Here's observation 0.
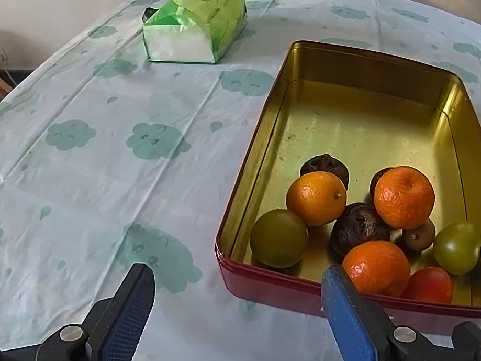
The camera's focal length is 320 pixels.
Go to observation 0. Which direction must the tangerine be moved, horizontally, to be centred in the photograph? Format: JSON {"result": "left"}
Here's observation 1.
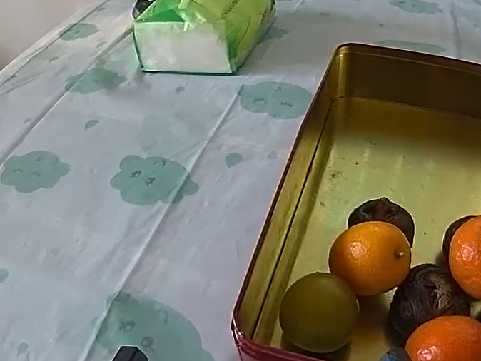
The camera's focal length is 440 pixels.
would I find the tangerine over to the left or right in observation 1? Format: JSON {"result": "right"}
